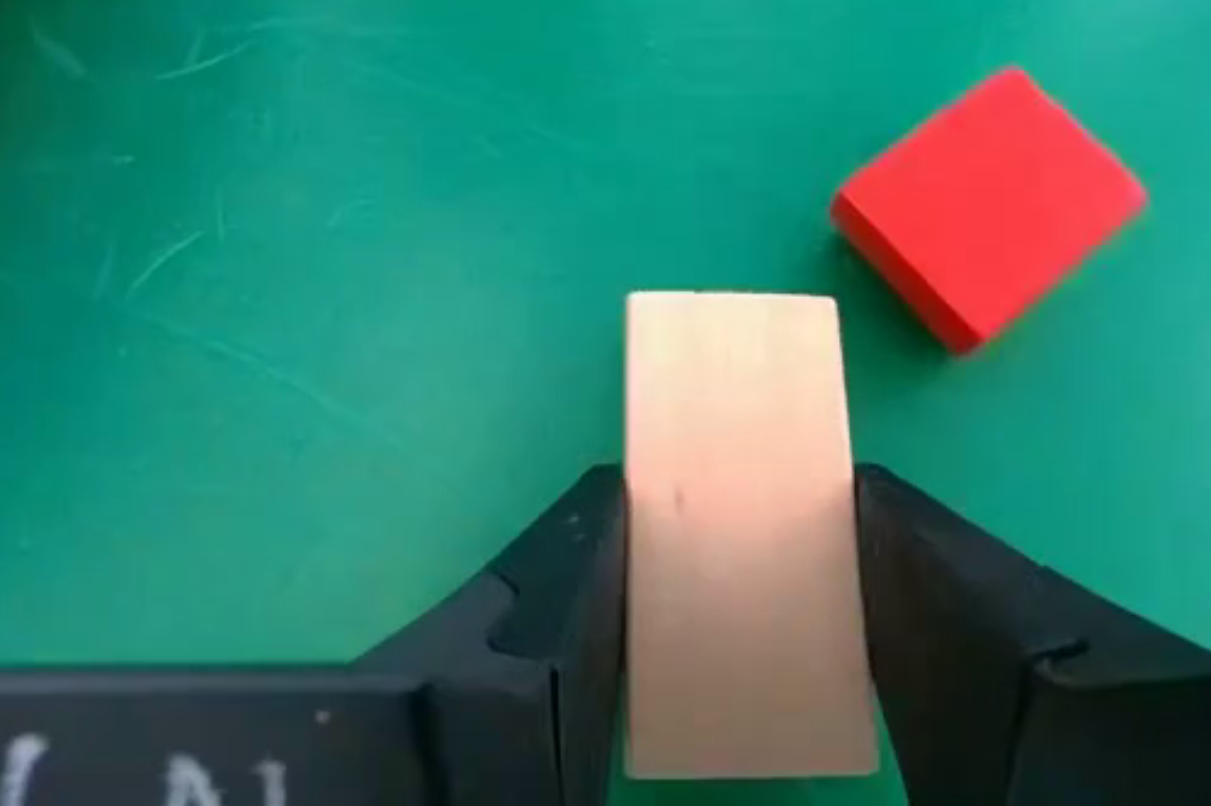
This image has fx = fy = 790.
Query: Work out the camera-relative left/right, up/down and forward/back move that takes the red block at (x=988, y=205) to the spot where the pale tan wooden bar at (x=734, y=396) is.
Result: left by 0.034 metres, then down by 0.025 metres, then back by 0.006 metres
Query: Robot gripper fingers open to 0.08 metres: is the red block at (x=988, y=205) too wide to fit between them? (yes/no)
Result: no
